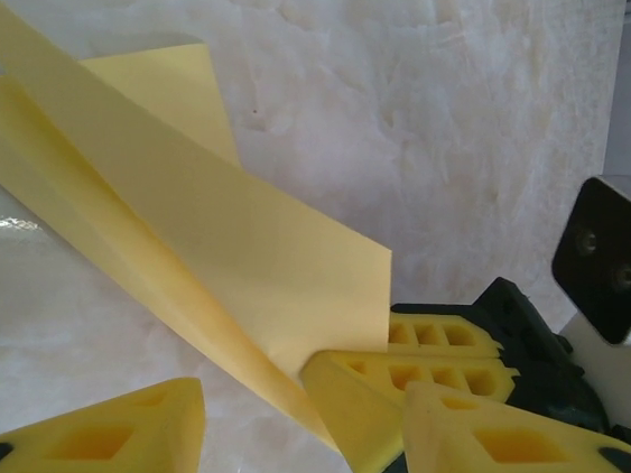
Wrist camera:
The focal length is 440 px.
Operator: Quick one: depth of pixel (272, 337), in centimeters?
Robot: 12.5 centimeters
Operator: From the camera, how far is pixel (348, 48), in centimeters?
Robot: 19.3 centimeters
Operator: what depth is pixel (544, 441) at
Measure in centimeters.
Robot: 6.9 centimeters
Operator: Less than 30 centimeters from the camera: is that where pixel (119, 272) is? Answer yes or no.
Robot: Yes
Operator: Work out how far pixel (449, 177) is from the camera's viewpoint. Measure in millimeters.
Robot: 276 millimeters
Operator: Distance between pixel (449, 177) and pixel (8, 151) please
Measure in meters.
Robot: 0.235 meters
